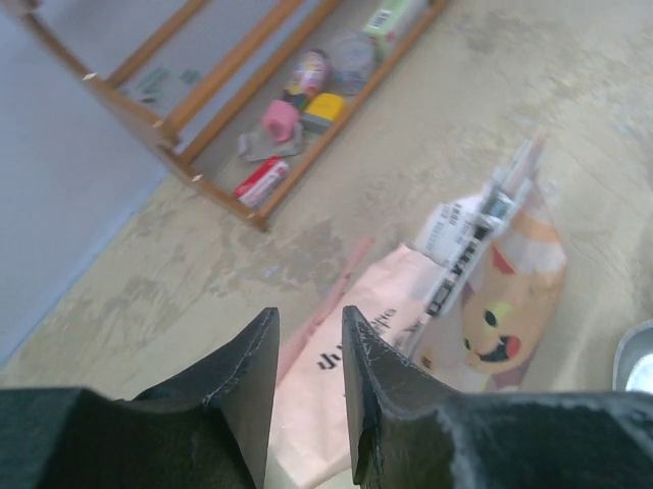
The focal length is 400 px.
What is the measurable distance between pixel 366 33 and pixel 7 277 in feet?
1.788

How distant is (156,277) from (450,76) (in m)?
0.457

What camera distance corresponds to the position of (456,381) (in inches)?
10.22

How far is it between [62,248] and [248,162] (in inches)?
10.62

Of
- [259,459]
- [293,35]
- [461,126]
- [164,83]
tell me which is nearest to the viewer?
[259,459]

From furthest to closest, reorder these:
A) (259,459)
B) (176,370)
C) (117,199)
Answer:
(117,199) → (176,370) → (259,459)

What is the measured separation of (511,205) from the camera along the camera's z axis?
0.793ft

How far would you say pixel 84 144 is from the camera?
48.4 centimetres

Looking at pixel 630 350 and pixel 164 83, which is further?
pixel 164 83

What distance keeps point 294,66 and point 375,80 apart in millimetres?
146

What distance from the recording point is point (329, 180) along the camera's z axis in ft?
1.612

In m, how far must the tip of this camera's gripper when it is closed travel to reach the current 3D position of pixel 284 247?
0.323

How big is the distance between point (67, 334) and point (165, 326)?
145 mm

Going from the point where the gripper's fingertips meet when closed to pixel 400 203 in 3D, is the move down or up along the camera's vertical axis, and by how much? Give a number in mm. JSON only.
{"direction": "up", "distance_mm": 76}

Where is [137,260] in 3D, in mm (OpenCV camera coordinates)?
(-256, 16, 520)

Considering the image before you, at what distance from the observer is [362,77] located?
513mm

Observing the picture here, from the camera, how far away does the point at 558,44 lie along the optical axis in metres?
0.490

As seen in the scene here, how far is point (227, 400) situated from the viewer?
0.222ft

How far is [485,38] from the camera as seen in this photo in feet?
1.729

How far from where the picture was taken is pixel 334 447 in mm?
202

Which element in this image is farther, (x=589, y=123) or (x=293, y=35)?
(x=293, y=35)

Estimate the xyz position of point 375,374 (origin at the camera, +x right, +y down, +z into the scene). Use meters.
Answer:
(0.010, 0.027, 0.085)

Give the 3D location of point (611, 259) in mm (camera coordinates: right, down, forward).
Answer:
(260, 10, 364)

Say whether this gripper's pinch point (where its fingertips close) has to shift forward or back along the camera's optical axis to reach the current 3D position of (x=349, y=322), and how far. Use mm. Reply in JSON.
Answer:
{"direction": "back", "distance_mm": 23}

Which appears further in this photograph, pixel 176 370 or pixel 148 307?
pixel 148 307

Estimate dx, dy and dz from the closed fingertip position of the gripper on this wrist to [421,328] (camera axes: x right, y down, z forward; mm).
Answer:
(63, 24, 91)

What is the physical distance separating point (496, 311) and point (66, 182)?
0.508m
